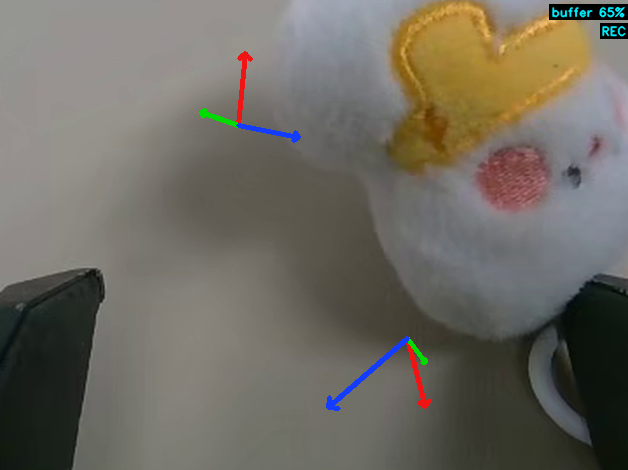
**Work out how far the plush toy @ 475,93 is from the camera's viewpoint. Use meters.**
0.086

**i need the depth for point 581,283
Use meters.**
0.095

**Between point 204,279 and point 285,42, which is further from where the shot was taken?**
point 204,279

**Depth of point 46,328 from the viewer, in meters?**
0.076

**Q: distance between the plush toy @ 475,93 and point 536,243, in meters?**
0.021

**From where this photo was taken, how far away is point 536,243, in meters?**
0.091

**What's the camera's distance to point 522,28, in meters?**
0.086

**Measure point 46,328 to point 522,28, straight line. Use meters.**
0.067

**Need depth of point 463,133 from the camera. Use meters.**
0.087

